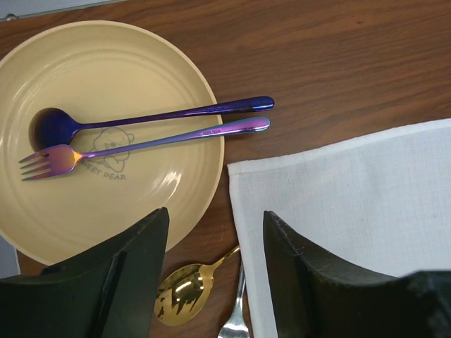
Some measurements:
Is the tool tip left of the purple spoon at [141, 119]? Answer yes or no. No.
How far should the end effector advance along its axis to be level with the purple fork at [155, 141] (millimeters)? Approximately 84mm.
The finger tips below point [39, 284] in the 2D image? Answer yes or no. No.
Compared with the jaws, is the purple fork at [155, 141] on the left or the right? Left.
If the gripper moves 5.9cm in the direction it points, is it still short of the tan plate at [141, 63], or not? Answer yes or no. Yes.
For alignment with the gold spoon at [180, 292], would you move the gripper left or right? Left.
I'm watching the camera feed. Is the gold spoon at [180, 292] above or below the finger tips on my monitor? Below.
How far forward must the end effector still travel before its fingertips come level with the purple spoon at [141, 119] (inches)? Approximately 3.8in.
